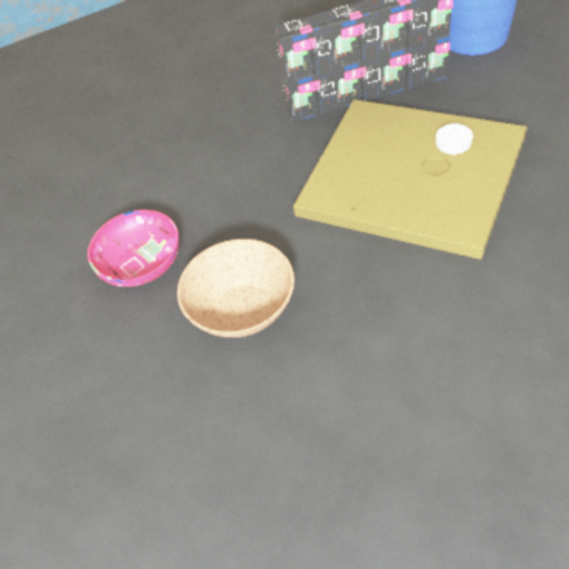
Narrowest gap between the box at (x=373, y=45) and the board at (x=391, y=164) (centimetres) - 0.8 centimeters
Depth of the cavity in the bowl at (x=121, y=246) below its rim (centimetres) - 2.6 centimeters
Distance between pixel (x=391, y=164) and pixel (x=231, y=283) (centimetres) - 22.1 centimeters
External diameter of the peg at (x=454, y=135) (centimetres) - 3.7 centimeters
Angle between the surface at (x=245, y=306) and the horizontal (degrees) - 0 deg
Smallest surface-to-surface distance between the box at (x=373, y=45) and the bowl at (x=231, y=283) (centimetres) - 22.4 centimeters
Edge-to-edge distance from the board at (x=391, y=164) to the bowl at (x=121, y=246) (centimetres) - 12.6 centimeters
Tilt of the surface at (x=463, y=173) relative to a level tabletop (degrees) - 0 deg
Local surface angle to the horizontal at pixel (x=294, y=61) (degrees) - 90 deg
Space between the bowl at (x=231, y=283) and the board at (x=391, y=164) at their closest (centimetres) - 8.2 centimeters
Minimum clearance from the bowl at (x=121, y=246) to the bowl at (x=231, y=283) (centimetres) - 3.7 centimeters
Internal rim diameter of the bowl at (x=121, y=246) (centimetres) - 9.3 centimeters
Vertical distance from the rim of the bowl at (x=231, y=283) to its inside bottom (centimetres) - 3.9 centimeters
